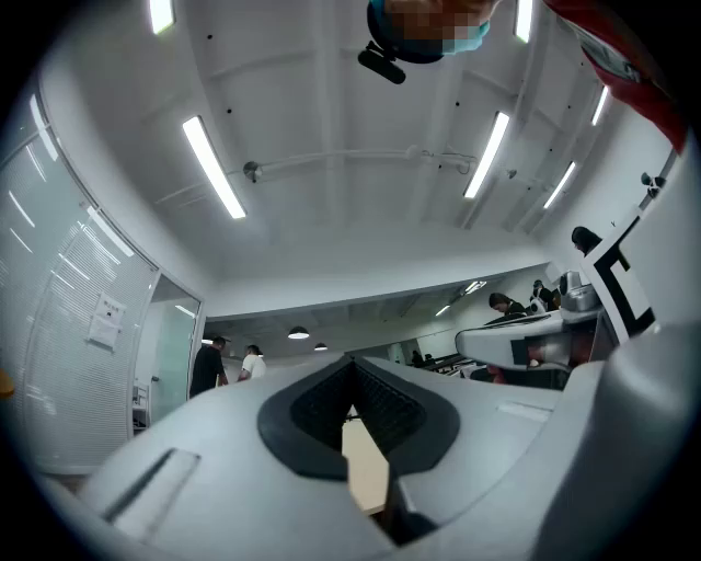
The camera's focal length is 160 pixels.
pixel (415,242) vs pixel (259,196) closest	pixel (259,196)
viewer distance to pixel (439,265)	2.77 m
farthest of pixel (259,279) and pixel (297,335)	pixel (297,335)
